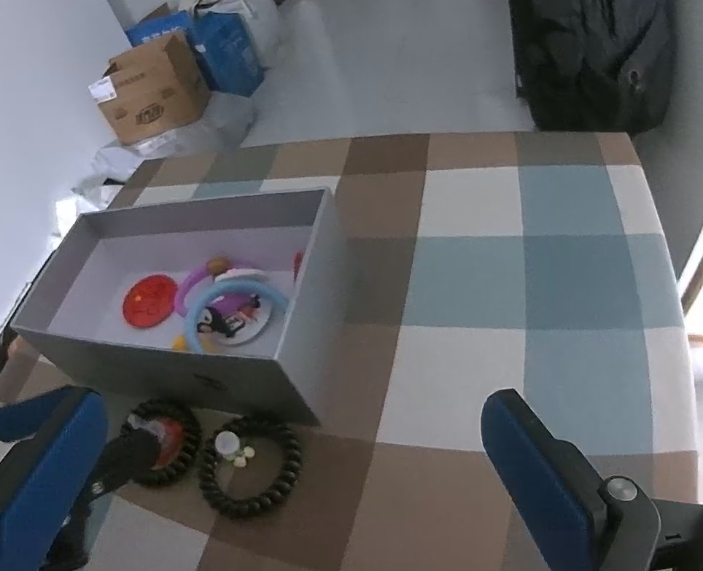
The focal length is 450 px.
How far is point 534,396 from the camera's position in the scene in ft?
0.614

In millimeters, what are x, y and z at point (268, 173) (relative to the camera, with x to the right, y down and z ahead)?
(-65, -89, 344)

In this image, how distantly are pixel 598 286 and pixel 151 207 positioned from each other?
0.255m

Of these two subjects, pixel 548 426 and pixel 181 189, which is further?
pixel 181 189

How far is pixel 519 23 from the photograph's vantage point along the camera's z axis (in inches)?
17.12

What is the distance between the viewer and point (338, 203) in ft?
0.989

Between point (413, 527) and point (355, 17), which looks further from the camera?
point (355, 17)

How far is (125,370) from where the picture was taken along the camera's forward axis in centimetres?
20.3

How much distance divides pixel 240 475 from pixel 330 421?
0.165ft

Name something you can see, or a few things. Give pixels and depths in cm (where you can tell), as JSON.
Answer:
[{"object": "light blue ring", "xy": [238, 302]}, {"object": "red round badge", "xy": [149, 302], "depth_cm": 27.3}, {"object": "checked table", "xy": [502, 339], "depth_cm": 20.9}, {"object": "grey open box", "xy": [166, 373], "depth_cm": 19.1}]

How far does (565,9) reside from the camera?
33.4 cm

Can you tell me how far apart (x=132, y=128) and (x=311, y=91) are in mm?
554

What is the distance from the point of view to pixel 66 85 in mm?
948

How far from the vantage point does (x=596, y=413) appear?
173 mm

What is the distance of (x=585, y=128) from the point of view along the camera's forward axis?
1.377 ft

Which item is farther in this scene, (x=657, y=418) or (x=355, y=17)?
(x=355, y=17)

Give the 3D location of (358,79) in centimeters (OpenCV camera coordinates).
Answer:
(3.3, -62.2, 127.0)
